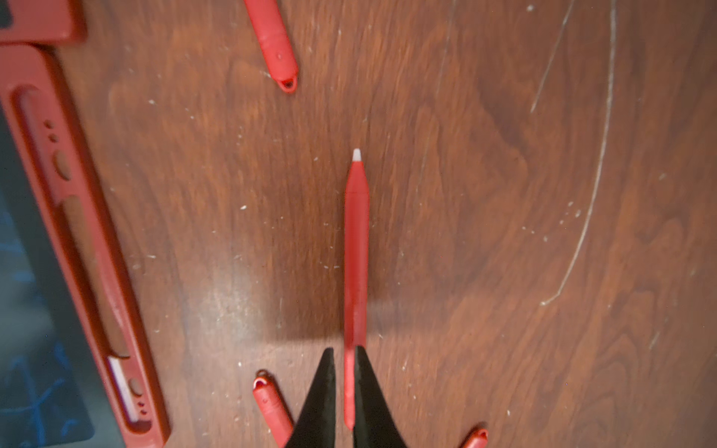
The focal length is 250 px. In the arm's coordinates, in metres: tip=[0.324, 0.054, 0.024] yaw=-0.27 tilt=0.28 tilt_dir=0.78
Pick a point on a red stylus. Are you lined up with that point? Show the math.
Red stylus: pixel (356, 240)
Going straight down, the gripper lands at: (345, 342)
Offset right in the image ≈ 0.003 m
Offset up in the image ≈ 0.043 m
Image right, in the arm's axes = (cos(yaw), sin(yaw)) = (cos(-0.27), sin(-0.27)) = (0.964, -0.267)
Image up, in the arm's axes = (-sin(yaw), cos(yaw)) = (0.267, 0.964)
Move = offset right × image right + offset up × image up = 0.003 × (0.964, -0.267) + 0.043 × (0.267, 0.964) = (0.014, 0.041) m
Goal = tip + move = (0.324, 0.054) + (0.014, 0.041) = (0.338, 0.095) m
Distance to move = √(0.014² + 0.041²) = 0.043 m
Lined up (within 0.02 m)? 0.043 ≥ 0.02, so no
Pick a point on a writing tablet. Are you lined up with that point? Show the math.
Writing tablet: pixel (77, 240)
Going straight down, the gripper lands at: (345, 342)
Offset right in the image ≈ -0.093 m
Offset up in the image ≈ 0.045 m
Image right, in the arm's axes = (cos(yaw), sin(yaw)) = (cos(-0.27), sin(-0.27)) = (0.964, -0.267)
Image up, in the arm's axes = (-sin(yaw), cos(yaw)) = (0.267, 0.964)
Move = offset right × image right + offset up × image up = -0.093 × (0.964, -0.267) + 0.045 × (0.267, 0.964) = (-0.078, 0.068) m
Goal = tip + move = (0.324, 0.054) + (-0.078, 0.068) = (0.246, 0.122) m
Distance to move = √((-0.078)² + 0.068²) = 0.103 m
Lined up (within 0.02 m)? 0.103 ≥ 0.02, so no
